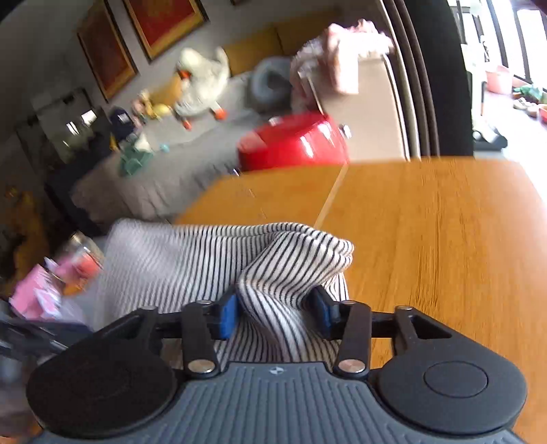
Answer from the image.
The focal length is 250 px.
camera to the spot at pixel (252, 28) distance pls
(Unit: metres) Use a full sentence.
The range from the camera to the spot at pixel (252, 28) is 1.190 metres.
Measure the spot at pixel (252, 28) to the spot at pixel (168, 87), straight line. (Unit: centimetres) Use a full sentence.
distance from the spot at pixel (252, 28) to the spot at pixel (168, 87) is roughly 82.5 centimetres
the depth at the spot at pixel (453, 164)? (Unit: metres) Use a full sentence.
The distance from the camera to the spot at pixel (453, 164) is 0.260 metres.
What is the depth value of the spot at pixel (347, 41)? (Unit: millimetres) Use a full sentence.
Measured from the camera, the spot at pixel (347, 41) is 516 millimetres away.
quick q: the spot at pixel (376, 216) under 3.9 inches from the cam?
No
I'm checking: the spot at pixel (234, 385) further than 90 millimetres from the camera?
No
